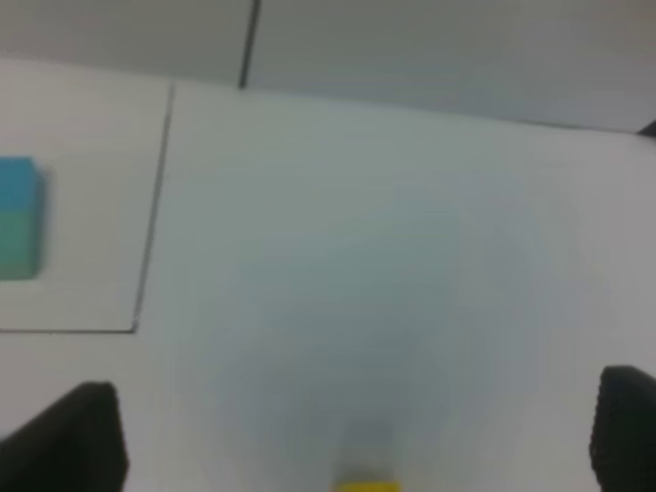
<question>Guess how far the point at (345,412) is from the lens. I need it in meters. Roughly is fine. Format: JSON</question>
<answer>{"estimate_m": 0.47}</answer>
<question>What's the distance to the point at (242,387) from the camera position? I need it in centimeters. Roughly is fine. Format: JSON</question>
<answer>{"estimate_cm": 46}</answer>
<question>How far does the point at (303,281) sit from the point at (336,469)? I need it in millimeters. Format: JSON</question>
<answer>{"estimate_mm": 144}</answer>
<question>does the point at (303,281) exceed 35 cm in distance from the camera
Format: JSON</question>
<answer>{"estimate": true}</answer>
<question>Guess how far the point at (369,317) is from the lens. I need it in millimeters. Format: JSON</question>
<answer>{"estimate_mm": 501}</answer>
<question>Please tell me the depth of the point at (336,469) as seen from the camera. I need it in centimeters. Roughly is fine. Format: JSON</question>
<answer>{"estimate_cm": 46}</answer>
